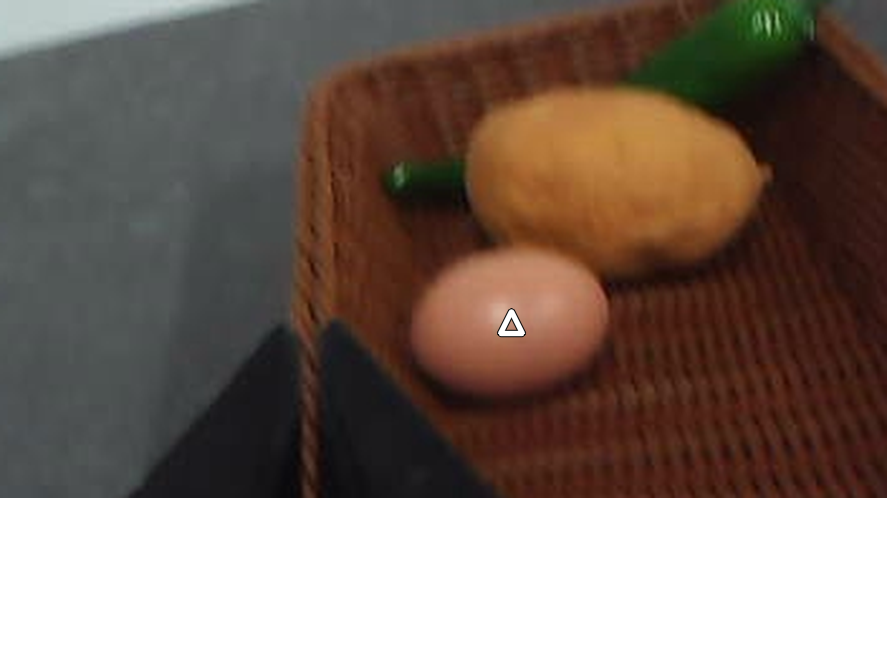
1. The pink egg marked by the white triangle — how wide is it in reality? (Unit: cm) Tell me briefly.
Probably around 5.8 cm.
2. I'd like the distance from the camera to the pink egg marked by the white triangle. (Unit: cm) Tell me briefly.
33.1 cm or so.
